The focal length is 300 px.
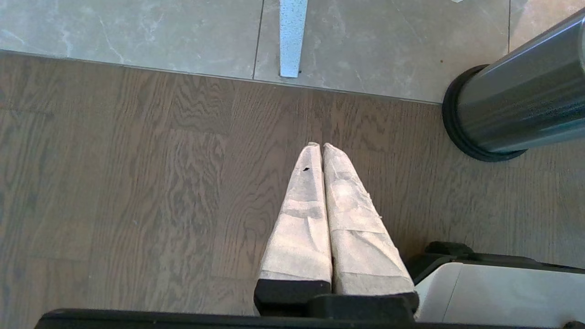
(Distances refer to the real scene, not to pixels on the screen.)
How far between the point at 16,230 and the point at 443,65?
1.044 m

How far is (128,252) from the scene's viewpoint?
2.098 ft

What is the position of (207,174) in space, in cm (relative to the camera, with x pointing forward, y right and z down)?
(66.5, -19.0, 1.2)

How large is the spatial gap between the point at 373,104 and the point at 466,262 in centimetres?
40.9

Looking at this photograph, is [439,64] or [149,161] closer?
[149,161]

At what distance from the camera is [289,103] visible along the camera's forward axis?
695 millimetres

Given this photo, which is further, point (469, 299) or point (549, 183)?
point (549, 183)

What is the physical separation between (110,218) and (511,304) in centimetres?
74.5

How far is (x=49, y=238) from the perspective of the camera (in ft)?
2.097

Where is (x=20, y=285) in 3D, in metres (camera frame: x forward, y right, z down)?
(0.631, -0.578, 0.247)

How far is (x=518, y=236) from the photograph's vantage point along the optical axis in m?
0.686

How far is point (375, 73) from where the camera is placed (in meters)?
0.712

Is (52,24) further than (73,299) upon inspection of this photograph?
Yes

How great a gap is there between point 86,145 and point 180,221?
27.2 centimetres

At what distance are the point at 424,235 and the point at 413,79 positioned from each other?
14.53 inches

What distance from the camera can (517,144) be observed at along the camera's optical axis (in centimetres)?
59.4

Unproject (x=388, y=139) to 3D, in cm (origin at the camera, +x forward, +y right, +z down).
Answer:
(69.7, 22.4, -7.1)

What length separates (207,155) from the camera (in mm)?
670

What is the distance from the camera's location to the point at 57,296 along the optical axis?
62.9cm

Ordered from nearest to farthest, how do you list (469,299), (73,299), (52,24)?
(469,299) → (73,299) → (52,24)

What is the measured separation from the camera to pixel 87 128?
2.176 feet

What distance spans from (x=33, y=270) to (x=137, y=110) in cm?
40.7

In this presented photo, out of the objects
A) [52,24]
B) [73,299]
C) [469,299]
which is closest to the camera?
[469,299]
